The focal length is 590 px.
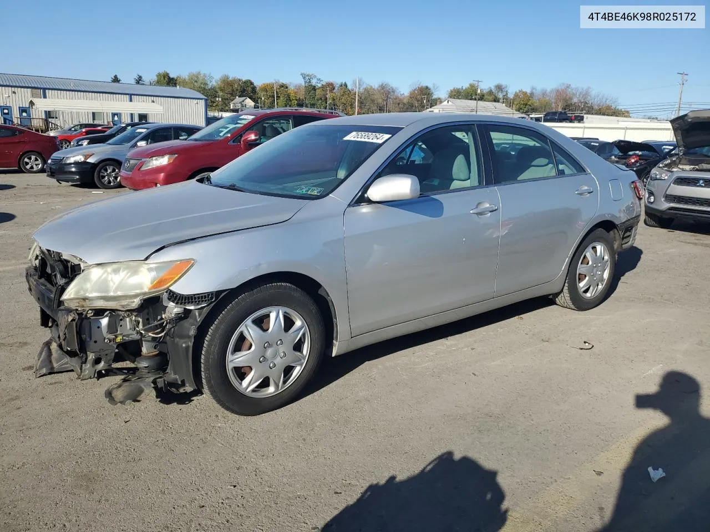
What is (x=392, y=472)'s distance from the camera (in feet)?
9.61

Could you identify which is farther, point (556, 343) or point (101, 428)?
point (556, 343)

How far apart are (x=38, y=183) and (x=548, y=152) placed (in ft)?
45.4

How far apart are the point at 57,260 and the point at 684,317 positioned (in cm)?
514

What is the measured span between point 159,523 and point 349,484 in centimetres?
88

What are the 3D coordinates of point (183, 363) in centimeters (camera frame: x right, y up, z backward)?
(-90, -51, -309)

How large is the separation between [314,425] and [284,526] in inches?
33.3

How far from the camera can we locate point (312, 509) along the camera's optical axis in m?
2.66

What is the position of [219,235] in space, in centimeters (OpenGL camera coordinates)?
(-74, 17, -319)

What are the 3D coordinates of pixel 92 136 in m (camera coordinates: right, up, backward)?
(-7.99, 3.97, -17.84)

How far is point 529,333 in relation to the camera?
4.86 metres

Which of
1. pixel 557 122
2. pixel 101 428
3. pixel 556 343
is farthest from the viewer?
pixel 557 122

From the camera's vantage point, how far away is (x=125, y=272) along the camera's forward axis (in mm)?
3057

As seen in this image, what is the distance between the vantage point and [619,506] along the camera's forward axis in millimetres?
2738

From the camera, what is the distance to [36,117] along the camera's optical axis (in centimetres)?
5216

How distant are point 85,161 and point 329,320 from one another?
1158cm

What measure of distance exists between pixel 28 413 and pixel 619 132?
1962 inches

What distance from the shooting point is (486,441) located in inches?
127

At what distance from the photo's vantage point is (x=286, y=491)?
279cm

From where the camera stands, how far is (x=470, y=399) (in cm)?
371

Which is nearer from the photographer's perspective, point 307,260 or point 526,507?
point 526,507

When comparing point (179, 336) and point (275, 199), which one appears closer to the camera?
point (179, 336)

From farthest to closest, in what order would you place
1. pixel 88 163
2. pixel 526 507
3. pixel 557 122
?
pixel 557 122 → pixel 88 163 → pixel 526 507
